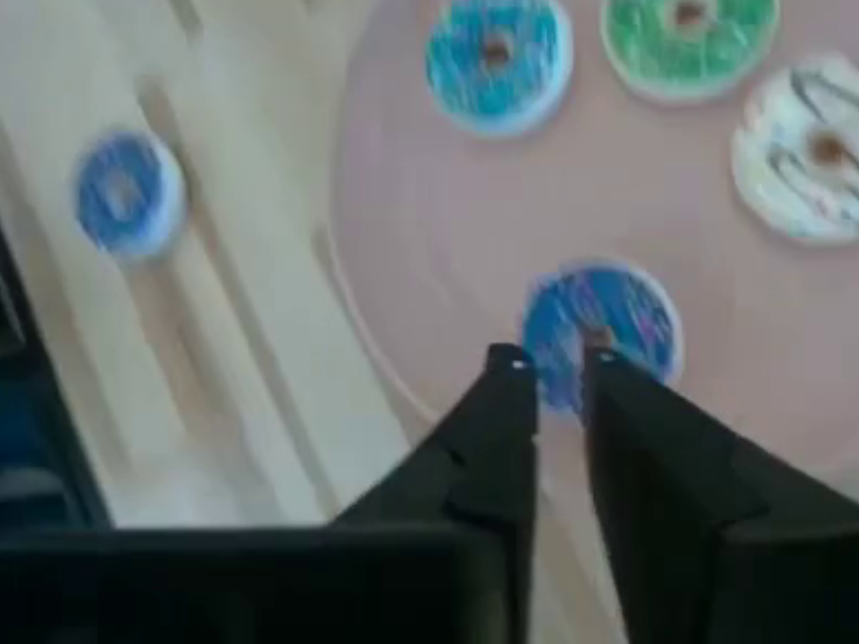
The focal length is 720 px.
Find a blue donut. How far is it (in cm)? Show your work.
Position in the image: (499, 43)
Edges: (426, 57), (570, 57)
Span in the image = 570 - 426 = 144 px
Actual span ~ 4.7 cm
Depth = focal length * actual span / span in the image = 720 * 4.7 / 144 = 23.5 cm
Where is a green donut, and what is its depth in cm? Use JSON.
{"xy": [691, 9], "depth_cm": 20.0}
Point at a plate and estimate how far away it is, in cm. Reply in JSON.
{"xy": [833, 330], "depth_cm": 18.9}
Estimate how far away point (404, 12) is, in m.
0.24
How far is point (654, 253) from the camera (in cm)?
21.5
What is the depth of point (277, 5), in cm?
28.0
